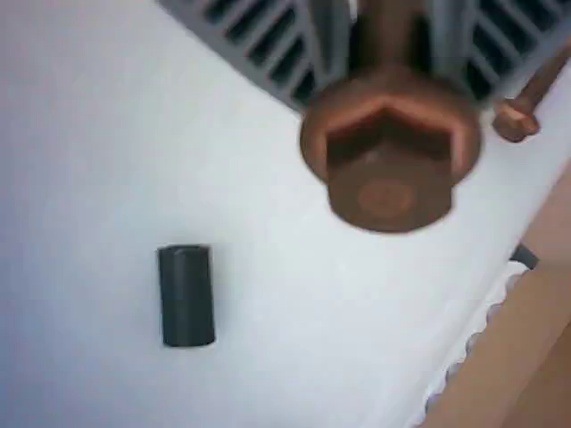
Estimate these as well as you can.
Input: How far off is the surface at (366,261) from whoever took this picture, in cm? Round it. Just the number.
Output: 30
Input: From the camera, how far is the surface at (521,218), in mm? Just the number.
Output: 270
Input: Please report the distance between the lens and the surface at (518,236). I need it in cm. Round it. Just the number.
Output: 27
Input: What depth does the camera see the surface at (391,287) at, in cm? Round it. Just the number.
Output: 30
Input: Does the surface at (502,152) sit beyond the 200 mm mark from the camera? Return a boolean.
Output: True
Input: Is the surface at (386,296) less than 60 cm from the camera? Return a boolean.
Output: True
